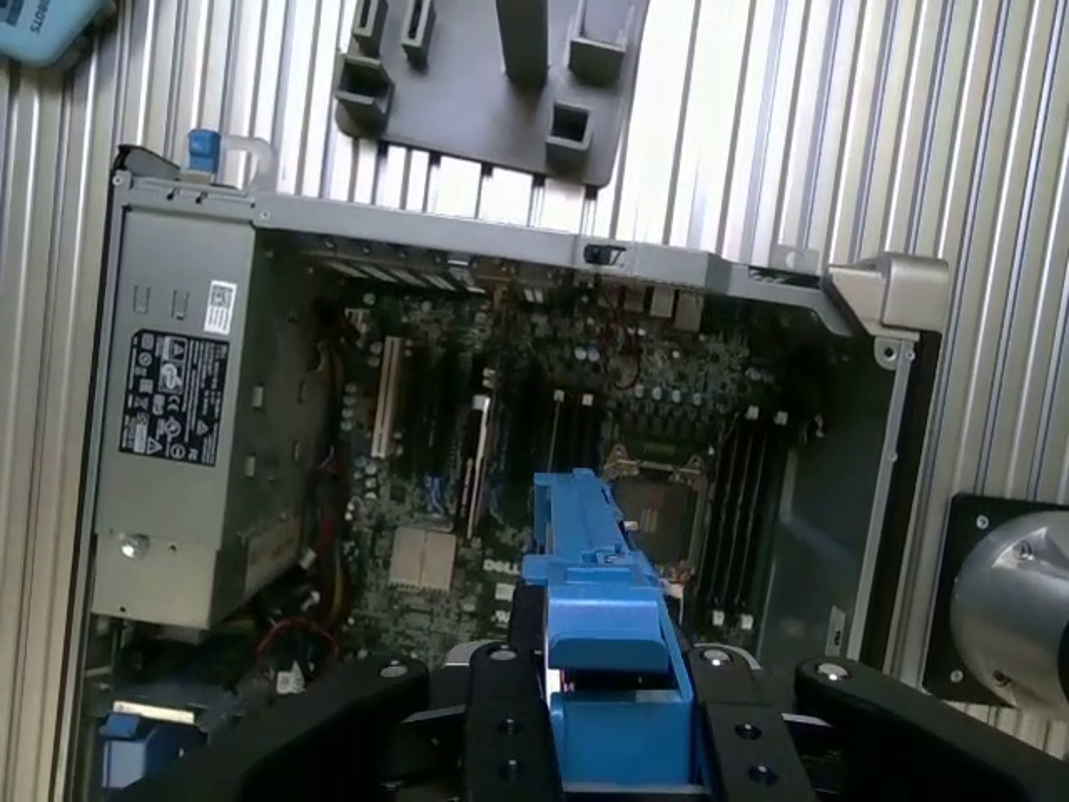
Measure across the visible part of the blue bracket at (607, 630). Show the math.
True size ≈ 2.2 cm
Opposite edges: (546, 642), (669, 618)
Apparent size = √((669 − 546)² + (642 − 618)²) = 125 px
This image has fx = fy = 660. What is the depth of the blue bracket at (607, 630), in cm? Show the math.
Depth = focal length × true size ÷ apparent size = 660 × 2.2 ÷ 125 = 11.6 cm
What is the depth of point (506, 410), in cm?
47.7
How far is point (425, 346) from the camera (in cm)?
47.8
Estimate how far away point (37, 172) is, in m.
0.493
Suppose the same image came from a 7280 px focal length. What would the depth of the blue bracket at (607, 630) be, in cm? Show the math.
Depth = focal length × true size ÷ apparent size = 7280 × 2.2 ÷ 125 = 128.1 cm
